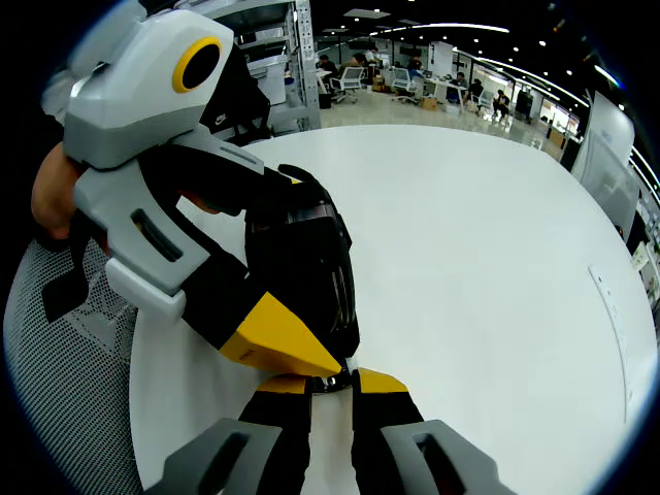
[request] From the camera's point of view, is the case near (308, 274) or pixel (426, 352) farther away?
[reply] Pixel (426, 352) is further away.
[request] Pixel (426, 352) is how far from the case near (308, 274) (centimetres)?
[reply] ~10.7 cm
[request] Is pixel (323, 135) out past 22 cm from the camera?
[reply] yes
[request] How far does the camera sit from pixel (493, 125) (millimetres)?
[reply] Around 2763 mm.
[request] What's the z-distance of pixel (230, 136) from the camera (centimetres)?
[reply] Maybe 73.9 cm.
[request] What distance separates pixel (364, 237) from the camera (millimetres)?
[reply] I'd say 192 mm.
